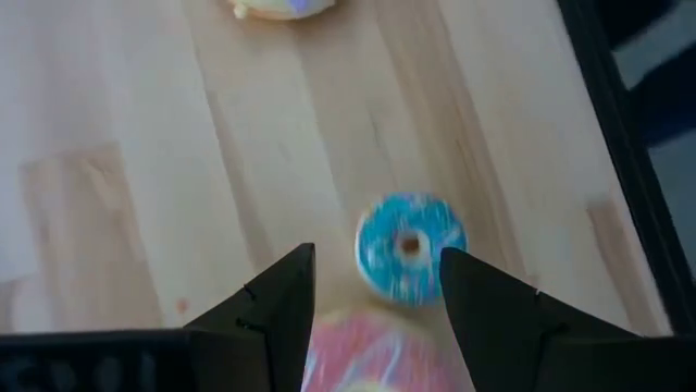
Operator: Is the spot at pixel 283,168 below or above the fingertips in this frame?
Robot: above
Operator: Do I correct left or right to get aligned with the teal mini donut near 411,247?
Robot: right
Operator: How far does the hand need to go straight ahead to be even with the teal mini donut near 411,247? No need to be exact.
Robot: 5 cm
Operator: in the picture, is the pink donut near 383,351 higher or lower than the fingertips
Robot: lower
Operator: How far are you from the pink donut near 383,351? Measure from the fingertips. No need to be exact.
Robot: 6 cm
